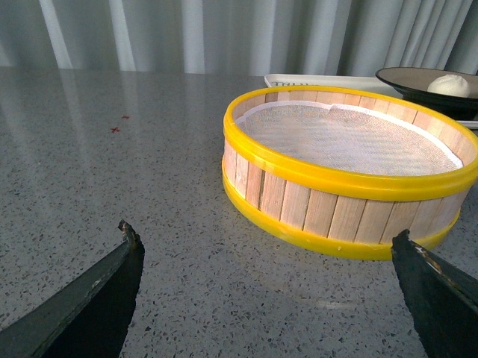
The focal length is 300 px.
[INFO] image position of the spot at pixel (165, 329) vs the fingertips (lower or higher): Lower
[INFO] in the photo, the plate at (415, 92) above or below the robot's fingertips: Above
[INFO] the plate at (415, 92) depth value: 39.4 centimetres
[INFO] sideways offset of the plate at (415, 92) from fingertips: Right by 22.8 centimetres
